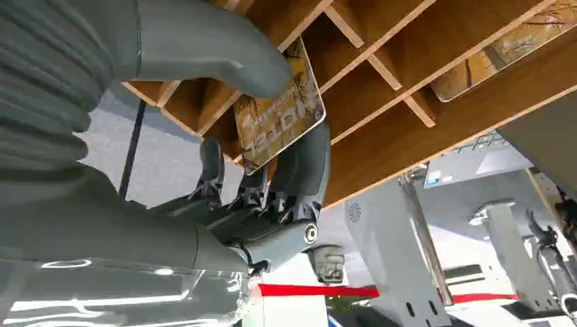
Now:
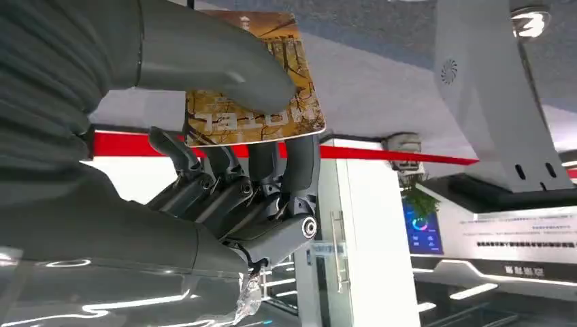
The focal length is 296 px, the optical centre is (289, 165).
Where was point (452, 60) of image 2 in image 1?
[357, 204]
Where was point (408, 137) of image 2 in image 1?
[332, 250]
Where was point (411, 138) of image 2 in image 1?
[335, 251]
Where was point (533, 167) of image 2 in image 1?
[420, 305]
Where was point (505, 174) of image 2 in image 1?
[399, 311]
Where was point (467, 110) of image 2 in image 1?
[368, 248]
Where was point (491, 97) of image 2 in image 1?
[386, 240]
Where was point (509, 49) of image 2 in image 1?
[397, 200]
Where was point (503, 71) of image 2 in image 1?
[394, 218]
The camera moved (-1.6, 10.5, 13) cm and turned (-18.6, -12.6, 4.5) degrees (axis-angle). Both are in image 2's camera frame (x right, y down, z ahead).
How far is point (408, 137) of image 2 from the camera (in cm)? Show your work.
In image 1: (332, 250)
Lens distortion: small
With the camera's turn undone = (332, 250) rotated by (18.6, 12.6, -4.5) degrees = (402, 147)
Disparity in y = 147 - 137 = 10 px
Pixels from centre = 147 - 165 = -18 px
Depth = (focal length · move down - pixels from centre · move ahead) / disparity = (296 · 10.5 - (-18) · 13) / 10 = (3108 - (-234)) / 10 = 3342 / 10 = 334.2 cm
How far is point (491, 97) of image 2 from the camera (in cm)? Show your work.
In image 1: (386, 240)
Lens distortion: small
With the camera's turn undone = (386, 240) rotated by (18.6, 12.6, -4.5) degrees = (464, 134)
Disparity in y = 134 - 97 = 37 px
Pixels from centre = 134 - 165 = -31 px
Depth = (focal length · move down - pixels from centre · move ahead) / disparity = (296 · 10.5 - (-31) · 13) / 37 = (3108 - (-403)) / 37 = 3511 / 37 = 94.9 cm
